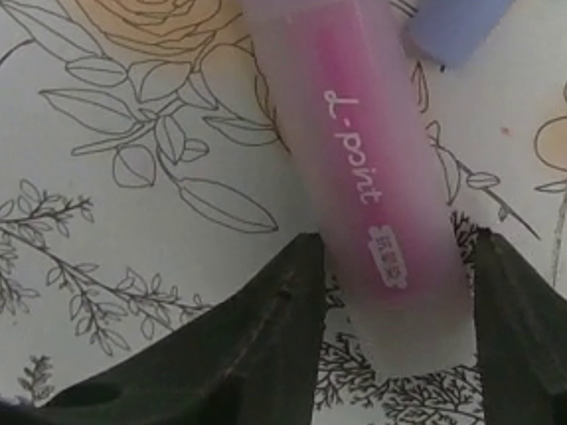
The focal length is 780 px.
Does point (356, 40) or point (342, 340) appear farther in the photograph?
point (342, 340)

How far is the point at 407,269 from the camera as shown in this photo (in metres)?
0.139

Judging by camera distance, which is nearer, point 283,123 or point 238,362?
point 238,362

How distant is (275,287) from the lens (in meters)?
0.116

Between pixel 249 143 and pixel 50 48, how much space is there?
0.130 ft

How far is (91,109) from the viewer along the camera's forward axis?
150mm

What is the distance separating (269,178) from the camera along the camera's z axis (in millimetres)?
150

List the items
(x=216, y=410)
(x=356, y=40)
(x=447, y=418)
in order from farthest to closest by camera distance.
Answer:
(x=447, y=418) → (x=356, y=40) → (x=216, y=410)

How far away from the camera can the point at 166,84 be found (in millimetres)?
145

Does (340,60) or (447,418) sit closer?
(340,60)

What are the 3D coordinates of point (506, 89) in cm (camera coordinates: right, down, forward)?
(4.0, -2.2, 13.4)

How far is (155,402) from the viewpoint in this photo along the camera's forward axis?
0.249 feet

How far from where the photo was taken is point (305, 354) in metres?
0.127

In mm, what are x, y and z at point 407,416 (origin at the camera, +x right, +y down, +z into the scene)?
(27, 44, 169)

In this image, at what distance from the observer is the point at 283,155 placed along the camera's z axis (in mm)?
147

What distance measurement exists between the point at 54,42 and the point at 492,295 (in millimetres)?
90

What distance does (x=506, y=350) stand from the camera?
0.098 m

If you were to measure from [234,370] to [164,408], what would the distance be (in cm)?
1.5

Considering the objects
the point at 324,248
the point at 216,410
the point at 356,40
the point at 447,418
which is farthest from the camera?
the point at 447,418

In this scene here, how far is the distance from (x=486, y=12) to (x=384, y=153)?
0.029 metres

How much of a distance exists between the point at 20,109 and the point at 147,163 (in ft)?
0.082

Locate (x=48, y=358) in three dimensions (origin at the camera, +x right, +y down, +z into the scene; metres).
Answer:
(-0.049, 0.031, 0.178)

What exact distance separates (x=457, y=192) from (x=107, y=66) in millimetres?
68
